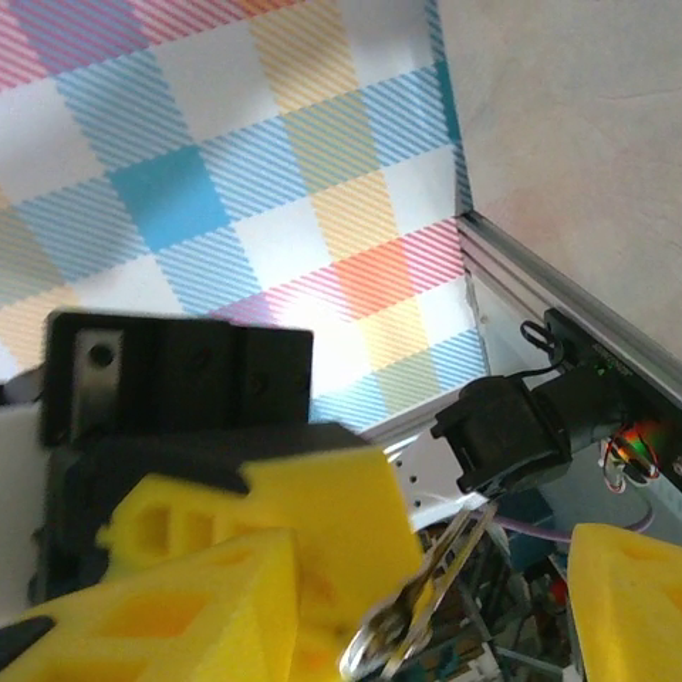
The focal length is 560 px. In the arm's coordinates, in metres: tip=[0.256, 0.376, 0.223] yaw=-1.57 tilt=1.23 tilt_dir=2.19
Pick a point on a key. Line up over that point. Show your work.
Key: pixel (434, 580)
Spot straight below the gripper: (432, 553)
Offset right in the image ≈ 0.002 m
Offset up in the image ≈ -0.014 m
Image right, in the arm's axes = (cos(yaw), sin(yaw)) = (cos(-1.57), sin(-1.57)) = (0.001, -1.000)
Image up, in the arm's axes = (-sin(yaw), cos(yaw)) = (1.000, 0.001)
Move = offset right × image right + offset up × image up = 0.002 × (0.001, -1.000) + (-0.014) × (1.000, 0.001) = (-0.014, -0.002) m
Target = tip + move = (0.256, 0.376) + (-0.014, -0.002) = (0.242, 0.374) m
Distance to move = √((-0.014)² + (-0.002)²) = 0.014 m
Already lined up (within 0.02 m)? 0.014 < 0.02, so yes
